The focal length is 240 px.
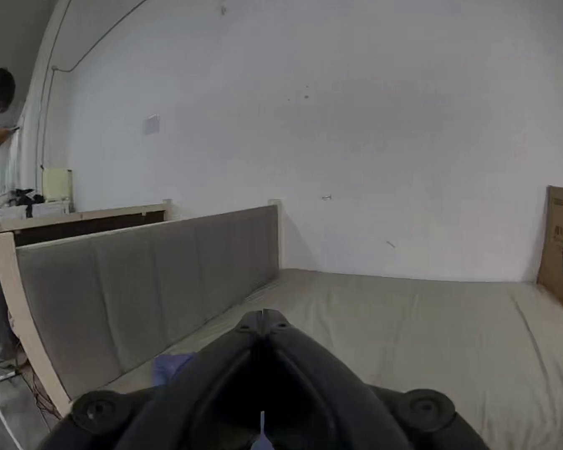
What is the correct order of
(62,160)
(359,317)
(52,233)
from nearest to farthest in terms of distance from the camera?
(359,317) < (52,233) < (62,160)

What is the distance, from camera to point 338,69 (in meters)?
1.055

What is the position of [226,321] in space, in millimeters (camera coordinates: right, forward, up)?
(-181, 755, -332)

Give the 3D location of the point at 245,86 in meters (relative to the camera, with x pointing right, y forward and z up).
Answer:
(-0.204, 1.274, 0.846)

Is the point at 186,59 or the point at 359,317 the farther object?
the point at 186,59

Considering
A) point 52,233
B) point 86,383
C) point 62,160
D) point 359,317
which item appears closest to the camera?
point 86,383

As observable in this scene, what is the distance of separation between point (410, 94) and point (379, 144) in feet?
1.019

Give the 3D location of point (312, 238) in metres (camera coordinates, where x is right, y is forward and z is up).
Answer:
(0.166, 1.266, -0.075)

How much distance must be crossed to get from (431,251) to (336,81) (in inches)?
38.84

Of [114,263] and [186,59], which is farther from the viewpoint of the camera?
[186,59]

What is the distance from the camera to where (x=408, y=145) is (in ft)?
3.281

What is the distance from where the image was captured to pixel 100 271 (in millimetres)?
404

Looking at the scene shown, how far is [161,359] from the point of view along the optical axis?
51.0 cm

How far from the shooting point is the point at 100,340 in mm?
386

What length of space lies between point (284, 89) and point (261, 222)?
0.761 m

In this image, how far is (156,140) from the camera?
163.4cm

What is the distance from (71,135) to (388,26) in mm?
4072

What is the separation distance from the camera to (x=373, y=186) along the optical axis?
3.622 feet

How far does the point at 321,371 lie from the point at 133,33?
311.0 cm

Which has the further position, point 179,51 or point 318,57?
point 179,51

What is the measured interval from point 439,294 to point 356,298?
38.4 cm

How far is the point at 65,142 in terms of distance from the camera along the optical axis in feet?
8.503

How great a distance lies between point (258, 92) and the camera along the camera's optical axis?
49.22 inches
